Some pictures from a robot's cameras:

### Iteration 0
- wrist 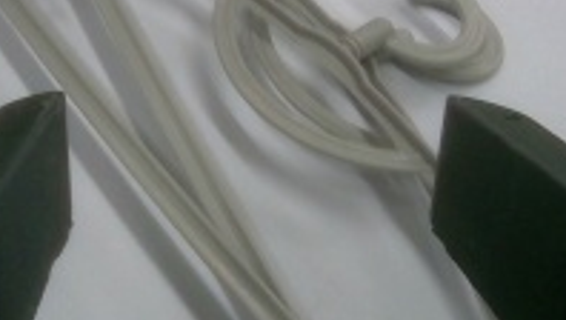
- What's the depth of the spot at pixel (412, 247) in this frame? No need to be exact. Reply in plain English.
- Seen from the camera, the spot at pixel (412, 247) lies at a depth of 25 centimetres.

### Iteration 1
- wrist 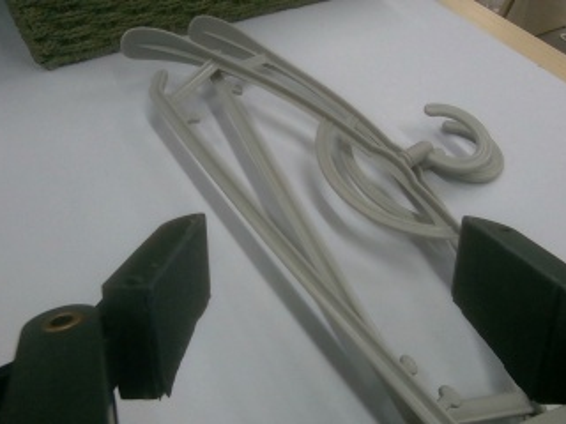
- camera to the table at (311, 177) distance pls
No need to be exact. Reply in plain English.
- In this image, the depth of the table at (311, 177) is roughly 27 centimetres.

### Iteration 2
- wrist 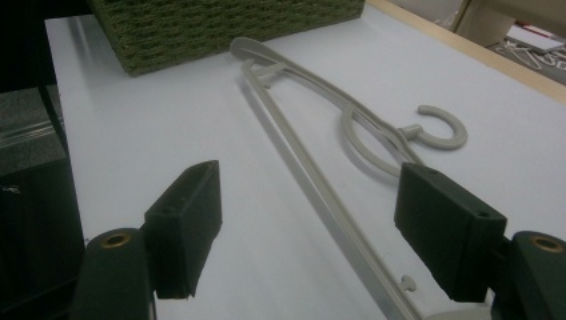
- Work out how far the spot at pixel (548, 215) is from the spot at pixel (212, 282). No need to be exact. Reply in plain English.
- Measured in 3D, the distance from the spot at pixel (548, 215) to the spot at pixel (212, 282) is 27 centimetres.
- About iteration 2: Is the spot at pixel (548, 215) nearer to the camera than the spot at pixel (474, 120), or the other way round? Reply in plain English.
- Comparing how far the spot at pixel (474, 120) and the spot at pixel (548, 215) are from the camera, the nearer is the spot at pixel (548, 215).
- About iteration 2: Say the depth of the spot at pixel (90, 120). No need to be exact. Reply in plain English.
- The camera sees the spot at pixel (90, 120) at a depth of 29 centimetres.
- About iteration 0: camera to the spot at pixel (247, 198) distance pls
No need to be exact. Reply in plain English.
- The spot at pixel (247, 198) is at a depth of 25 centimetres.
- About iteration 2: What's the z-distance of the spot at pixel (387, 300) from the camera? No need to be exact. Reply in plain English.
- The distance from the camera to the spot at pixel (387, 300) is 19 centimetres.
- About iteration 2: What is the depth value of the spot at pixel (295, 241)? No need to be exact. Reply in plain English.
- The spot at pixel (295, 241) lies at roughly 21 centimetres from the camera.
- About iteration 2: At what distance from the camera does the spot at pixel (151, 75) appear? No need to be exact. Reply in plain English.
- The distance between the lens and the spot at pixel (151, 75) is 35 centimetres.
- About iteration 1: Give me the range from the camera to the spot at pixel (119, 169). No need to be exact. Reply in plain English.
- The distance between the camera and the spot at pixel (119, 169) comes out to 27 centimetres.
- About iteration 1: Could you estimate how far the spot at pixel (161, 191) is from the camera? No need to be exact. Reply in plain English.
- The spot at pixel (161, 191) sits 26 centimetres from the camera.
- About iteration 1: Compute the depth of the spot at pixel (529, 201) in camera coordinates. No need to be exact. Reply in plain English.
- The depth of the spot at pixel (529, 201) is 27 centimetres.
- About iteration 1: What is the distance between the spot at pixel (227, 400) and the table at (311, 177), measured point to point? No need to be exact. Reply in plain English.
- Going straight from the spot at pixel (227, 400) to the table at (311, 177) covers 15 centimetres.
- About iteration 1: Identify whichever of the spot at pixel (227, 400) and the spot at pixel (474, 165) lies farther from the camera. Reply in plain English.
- Comparing the spot at pixel (227, 400) with the spot at pixel (474, 165), the object at greater depth is the spot at pixel (474, 165).
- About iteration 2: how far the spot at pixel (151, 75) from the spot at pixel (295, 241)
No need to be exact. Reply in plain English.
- Measured point to point, the spot at pixel (151, 75) and the spot at pixel (295, 241) are 27 centimetres apart.
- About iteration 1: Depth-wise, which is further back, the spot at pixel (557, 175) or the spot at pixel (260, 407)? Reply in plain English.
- Between the spot at pixel (557, 175) and the spot at pixel (260, 407), the greater distance from the camera belongs to the spot at pixel (557, 175).
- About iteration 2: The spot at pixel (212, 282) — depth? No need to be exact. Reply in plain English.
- The camera depth at the spot at pixel (212, 282) is 19 centimetres.
